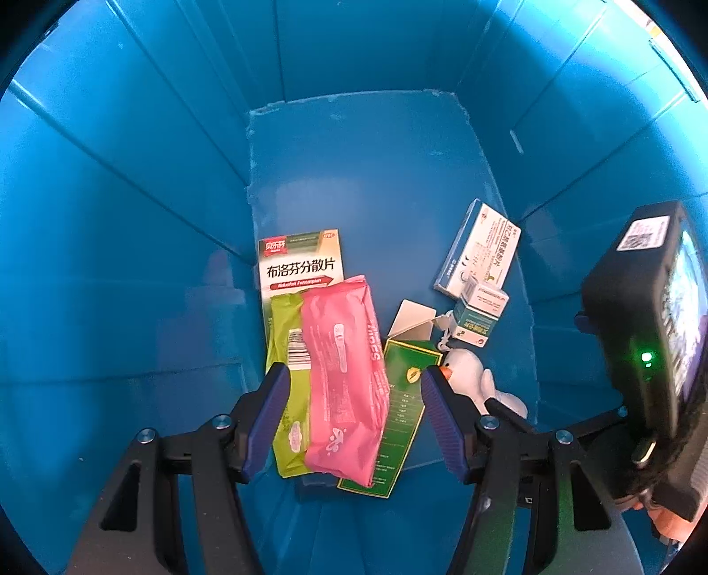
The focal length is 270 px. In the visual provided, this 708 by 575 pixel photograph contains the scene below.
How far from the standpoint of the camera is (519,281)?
9.98 inches

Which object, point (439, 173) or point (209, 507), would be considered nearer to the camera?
point (209, 507)

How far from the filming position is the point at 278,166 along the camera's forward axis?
0.838ft

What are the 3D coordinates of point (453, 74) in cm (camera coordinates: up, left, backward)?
(25.6, -11.5, -21.9)

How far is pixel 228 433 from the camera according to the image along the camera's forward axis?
0.069m

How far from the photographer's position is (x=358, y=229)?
0.824 ft

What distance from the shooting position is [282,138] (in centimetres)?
25.8

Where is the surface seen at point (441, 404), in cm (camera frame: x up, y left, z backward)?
(-3.6, -3.0, -8.4)

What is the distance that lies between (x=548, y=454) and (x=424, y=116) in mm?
334

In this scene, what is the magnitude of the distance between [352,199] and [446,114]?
17.2 centimetres

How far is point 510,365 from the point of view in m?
0.247

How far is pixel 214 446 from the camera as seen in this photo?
0.206ft

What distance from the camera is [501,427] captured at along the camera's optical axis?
0.064m

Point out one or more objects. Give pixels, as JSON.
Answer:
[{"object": "blue bin", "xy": [133, 185]}]

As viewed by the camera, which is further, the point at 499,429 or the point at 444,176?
the point at 444,176

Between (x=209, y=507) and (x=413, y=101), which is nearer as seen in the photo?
(x=209, y=507)

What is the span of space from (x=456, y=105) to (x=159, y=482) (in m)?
0.413

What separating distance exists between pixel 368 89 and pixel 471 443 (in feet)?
1.160
